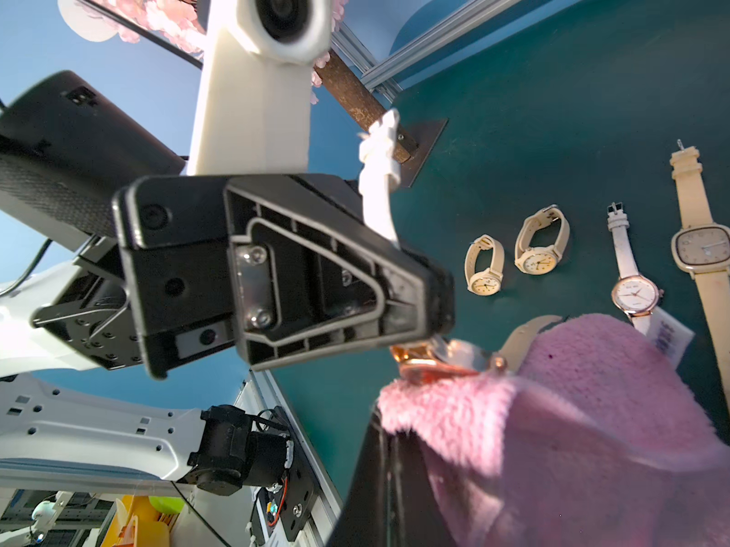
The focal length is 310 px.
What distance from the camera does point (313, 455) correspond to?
17.99 inches

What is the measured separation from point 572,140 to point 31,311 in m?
0.546

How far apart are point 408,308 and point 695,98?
38.0cm

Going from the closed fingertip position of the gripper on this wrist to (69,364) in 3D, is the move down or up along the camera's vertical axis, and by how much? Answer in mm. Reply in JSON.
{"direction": "down", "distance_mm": 34}

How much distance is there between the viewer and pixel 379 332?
0.286 feet

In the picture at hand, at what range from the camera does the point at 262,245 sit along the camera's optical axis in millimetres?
112

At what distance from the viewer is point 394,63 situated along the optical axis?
2.246 feet

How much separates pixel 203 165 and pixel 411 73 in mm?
768

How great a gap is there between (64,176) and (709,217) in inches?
16.27

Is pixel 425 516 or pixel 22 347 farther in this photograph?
pixel 22 347

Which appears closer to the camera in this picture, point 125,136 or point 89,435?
point 125,136

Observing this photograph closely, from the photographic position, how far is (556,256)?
0.287 meters

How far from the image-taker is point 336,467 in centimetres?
41.7

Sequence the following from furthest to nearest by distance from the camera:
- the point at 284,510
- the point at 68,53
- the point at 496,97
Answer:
the point at 68,53, the point at 496,97, the point at 284,510

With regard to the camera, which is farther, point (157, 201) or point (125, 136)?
point (125, 136)

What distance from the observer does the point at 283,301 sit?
0.114 metres

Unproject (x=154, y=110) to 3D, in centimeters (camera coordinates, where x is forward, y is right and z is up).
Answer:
(61.2, -41.2, 30.1)

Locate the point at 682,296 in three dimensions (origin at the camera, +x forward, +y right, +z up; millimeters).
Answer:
(216, 237, -17)

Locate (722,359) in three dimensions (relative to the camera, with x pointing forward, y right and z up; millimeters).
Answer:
(188, 232, -53)

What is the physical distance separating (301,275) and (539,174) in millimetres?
356

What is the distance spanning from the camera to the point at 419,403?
0.083 metres

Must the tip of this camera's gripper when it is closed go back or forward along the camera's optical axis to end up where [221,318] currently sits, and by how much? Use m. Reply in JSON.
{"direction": "forward", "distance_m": 0.031}

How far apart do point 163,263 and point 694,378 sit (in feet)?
1.018

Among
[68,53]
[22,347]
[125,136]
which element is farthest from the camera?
[68,53]

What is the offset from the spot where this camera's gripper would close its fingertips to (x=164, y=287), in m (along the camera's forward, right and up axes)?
(0.015, -0.076, 0.041)

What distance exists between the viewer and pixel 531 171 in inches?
14.51

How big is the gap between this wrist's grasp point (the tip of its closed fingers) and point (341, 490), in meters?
0.362
